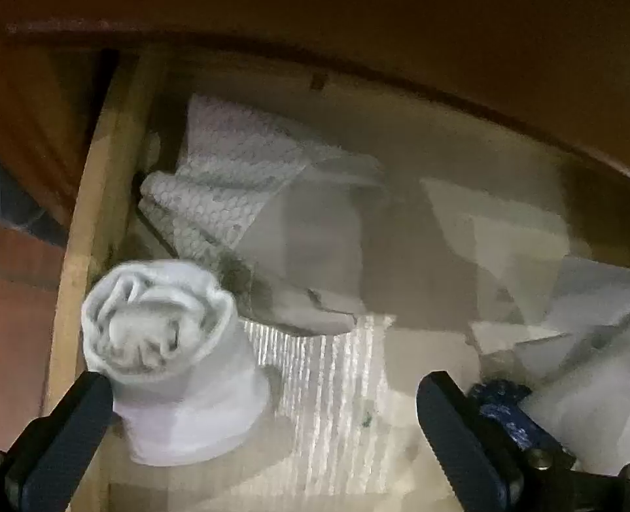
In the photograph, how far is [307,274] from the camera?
16.6 centimetres

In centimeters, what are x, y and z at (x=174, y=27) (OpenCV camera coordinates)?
(-2.9, -5.0, 7.3)

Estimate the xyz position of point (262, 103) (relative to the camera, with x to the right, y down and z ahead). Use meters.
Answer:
(-0.030, -0.092, 0.229)

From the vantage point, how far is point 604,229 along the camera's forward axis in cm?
28.1

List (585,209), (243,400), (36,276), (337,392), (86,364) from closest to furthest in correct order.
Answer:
(86,364), (243,400), (337,392), (585,209), (36,276)

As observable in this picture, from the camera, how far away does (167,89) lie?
199mm

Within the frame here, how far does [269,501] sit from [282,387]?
6.3cm

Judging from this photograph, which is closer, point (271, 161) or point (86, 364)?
point (86, 364)

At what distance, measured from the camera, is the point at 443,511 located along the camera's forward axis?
0.679ft

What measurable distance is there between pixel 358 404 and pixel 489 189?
174mm

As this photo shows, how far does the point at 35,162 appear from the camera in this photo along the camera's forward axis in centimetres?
12.9

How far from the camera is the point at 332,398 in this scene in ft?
0.67

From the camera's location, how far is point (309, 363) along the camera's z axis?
206 mm

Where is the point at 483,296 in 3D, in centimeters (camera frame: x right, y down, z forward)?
(11.1, 2.6, 24.8)

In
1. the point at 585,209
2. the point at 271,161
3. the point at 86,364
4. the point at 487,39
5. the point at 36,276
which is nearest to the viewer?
the point at 487,39

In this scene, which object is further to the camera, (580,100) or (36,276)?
(36,276)

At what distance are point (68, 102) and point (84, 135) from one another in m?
0.02

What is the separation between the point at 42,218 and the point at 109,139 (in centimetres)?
9.8

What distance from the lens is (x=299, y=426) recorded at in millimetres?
197

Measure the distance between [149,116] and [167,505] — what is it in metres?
0.20

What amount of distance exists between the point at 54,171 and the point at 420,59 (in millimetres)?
144

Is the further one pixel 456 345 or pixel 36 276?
pixel 36 276

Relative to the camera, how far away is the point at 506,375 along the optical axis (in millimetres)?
241
